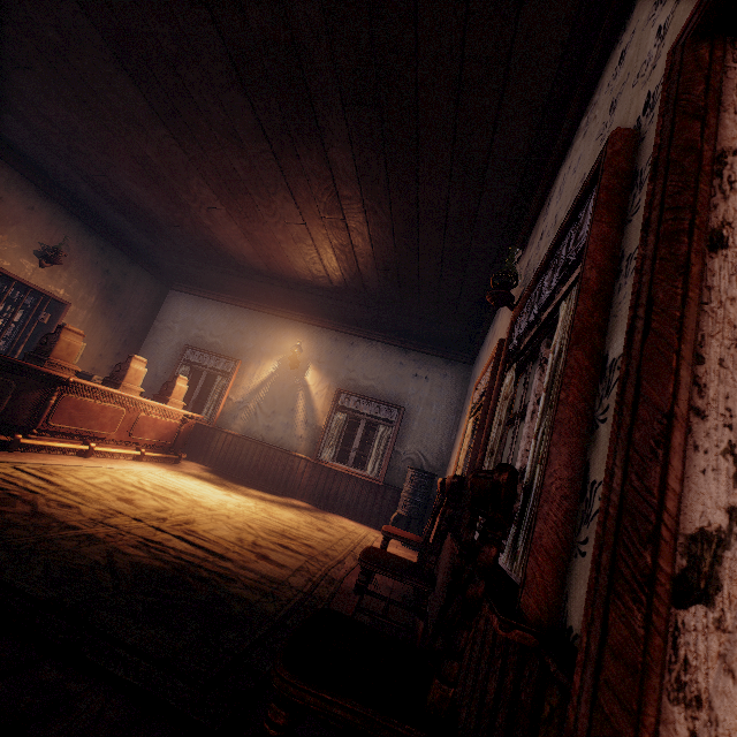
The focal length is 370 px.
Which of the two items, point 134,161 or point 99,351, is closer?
point 134,161

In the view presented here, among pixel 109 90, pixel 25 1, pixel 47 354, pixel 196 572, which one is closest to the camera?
pixel 196 572

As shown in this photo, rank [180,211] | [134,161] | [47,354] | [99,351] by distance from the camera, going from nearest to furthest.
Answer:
1. [47,354]
2. [134,161]
3. [180,211]
4. [99,351]

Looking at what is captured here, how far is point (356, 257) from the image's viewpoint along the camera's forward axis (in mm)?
5598

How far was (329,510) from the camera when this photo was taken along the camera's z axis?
742 centimetres

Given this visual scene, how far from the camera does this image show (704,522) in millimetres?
553

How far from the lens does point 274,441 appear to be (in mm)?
8031

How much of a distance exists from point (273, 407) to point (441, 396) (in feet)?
12.2

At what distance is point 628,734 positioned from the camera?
49cm

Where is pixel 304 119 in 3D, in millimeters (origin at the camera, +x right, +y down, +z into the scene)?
(-609, -2377, 3514)

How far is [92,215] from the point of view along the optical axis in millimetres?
7172

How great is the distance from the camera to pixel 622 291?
106 centimetres

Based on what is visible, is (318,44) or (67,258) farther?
(67,258)

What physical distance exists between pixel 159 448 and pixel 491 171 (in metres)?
6.72

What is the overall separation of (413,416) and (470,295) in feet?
10.2

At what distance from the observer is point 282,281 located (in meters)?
7.35

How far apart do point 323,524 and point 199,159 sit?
5.34 m

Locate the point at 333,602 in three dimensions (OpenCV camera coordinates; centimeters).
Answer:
(-28, 187, 294)

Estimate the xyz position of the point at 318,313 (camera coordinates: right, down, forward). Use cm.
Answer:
(-115, -126, 846)

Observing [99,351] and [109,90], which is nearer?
[109,90]

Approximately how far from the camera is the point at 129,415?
5.77 m

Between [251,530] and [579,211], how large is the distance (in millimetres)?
4145

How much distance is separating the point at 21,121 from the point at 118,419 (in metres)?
4.25
